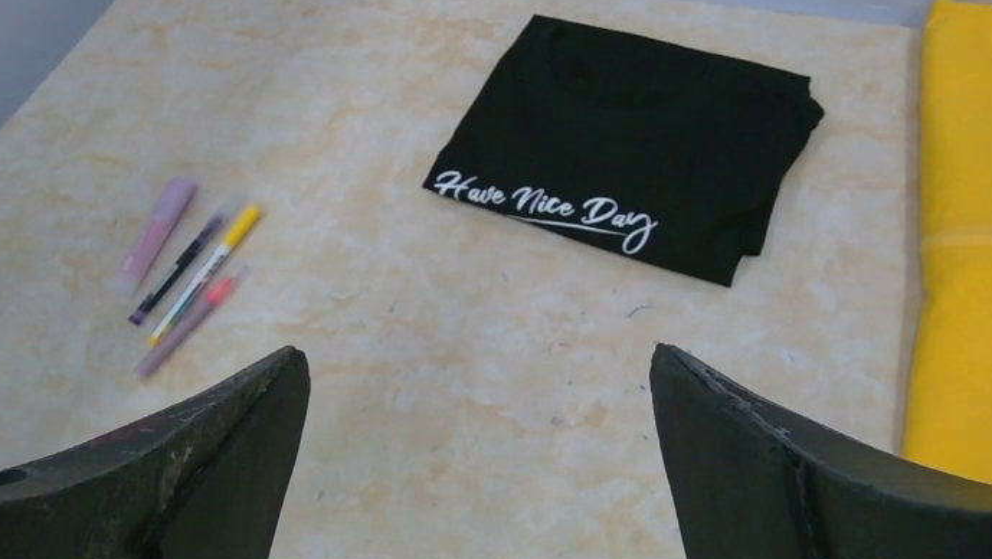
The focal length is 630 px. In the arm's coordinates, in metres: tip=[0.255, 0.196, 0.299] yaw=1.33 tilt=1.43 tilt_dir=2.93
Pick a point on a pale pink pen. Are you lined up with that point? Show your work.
Pale pink pen: at (222, 288)
Spot straight below the gripper: (547, 546)
Offset right in the image ≈ -0.259 m
Offset up in the image ≈ 0.199 m
Image right, in the arm's axes = (cos(yaw), sin(yaw)) = (cos(1.33), sin(1.33)) = (0.238, 0.971)
Image up, in the arm's axes = (-sin(yaw), cos(yaw)) = (-0.971, 0.238)
Move = offset right × image right + offset up × image up = -0.259 × (0.238, 0.971) + 0.199 × (-0.971, 0.238) = (-0.255, -0.204) m
Target = tip + move = (0.255, 0.196) + (-0.255, -0.204) = (0.000, -0.008) m
Length of the move = √((-0.255)² + (-0.204)²) = 0.327 m
Lined up (within 0.02 m)? 0.327 ≥ 0.02, so no
